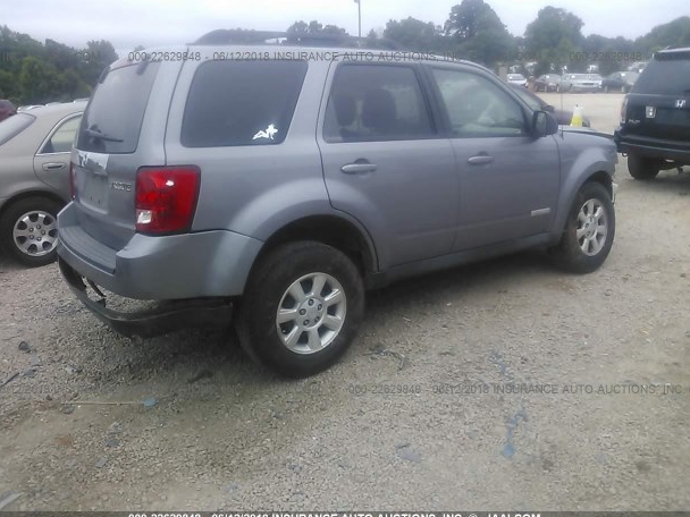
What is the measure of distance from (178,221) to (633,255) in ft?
14.1

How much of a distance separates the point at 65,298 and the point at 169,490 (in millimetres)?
2674

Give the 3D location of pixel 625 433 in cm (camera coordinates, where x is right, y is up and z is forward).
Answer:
(134, -83, 297)

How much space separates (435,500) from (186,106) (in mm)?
2129

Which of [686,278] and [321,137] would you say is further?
[686,278]

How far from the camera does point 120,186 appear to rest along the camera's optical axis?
308cm

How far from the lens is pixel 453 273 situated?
5.16 meters

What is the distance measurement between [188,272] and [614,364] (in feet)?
8.07

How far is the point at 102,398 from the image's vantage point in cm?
341

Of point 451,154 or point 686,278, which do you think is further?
point 686,278

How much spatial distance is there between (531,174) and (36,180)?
4.31 metres

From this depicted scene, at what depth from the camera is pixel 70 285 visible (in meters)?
3.66

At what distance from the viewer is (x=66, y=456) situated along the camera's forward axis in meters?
2.91

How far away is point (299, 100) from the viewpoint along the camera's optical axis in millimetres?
3367

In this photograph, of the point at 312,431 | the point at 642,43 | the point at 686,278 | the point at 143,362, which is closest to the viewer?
the point at 312,431

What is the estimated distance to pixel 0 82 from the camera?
3291 centimetres

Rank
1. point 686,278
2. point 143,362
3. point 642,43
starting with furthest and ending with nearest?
point 642,43, point 686,278, point 143,362

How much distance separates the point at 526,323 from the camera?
13.8ft

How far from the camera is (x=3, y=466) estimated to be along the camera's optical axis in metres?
2.84

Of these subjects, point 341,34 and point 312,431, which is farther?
point 341,34

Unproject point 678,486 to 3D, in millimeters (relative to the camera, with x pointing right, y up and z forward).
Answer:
(1387, -952, 2605)

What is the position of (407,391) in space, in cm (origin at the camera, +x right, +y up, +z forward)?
(34, -72, 339)

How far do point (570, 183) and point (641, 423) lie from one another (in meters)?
2.21
